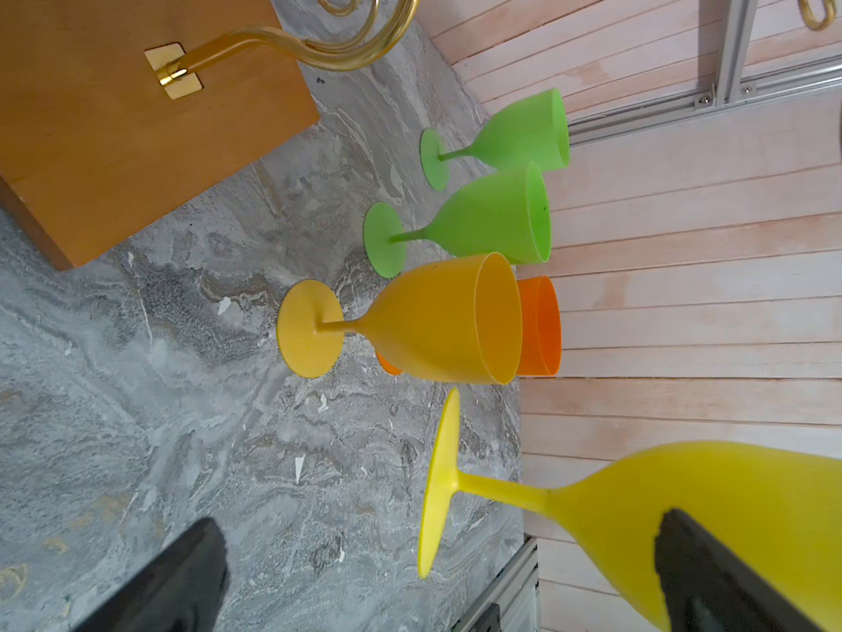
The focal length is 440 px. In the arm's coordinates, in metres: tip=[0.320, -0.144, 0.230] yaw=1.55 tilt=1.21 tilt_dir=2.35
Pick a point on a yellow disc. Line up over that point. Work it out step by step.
Yellow disc: pixel (311, 349)
Spot straight below the gripper: (19, 473)
Offset right in the picture ≈ 0.164 m
Offset up in the picture ≈ 0.068 m
Picture right, in the arm's axes = (cos(yaw), sin(yaw)) = (cos(1.55), sin(1.55)) = (0.021, 1.000)
Picture up, in the arm's axes = (-sin(yaw), cos(yaw)) = (-1.000, 0.021)
Move = offset right × picture right + offset up × picture up = 0.164 × (0.021, 1.000) + 0.068 × (-1.000, 0.021) = (-0.065, 0.165) m
Goal = tip + move = (0.320, -0.144) + (-0.065, 0.165) = (0.255, 0.021) m
Length of the move = √((-0.065)² + 0.165²) = 0.177 m
Lined up before the move (within 0.02 m)? 0.177 ≥ 0.02, so no
